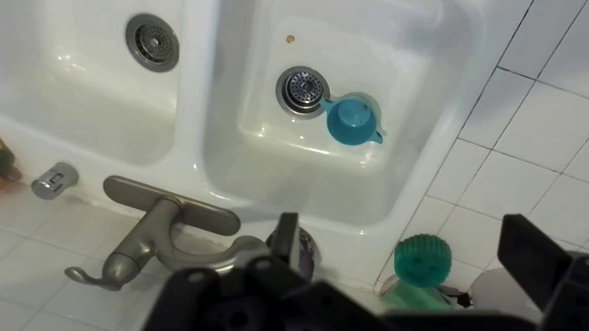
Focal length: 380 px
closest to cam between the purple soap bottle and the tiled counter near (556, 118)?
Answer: The tiled counter
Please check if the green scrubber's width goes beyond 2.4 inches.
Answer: Yes
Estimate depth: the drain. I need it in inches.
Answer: 30.2 inches
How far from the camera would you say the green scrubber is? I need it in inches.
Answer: 25.3 inches
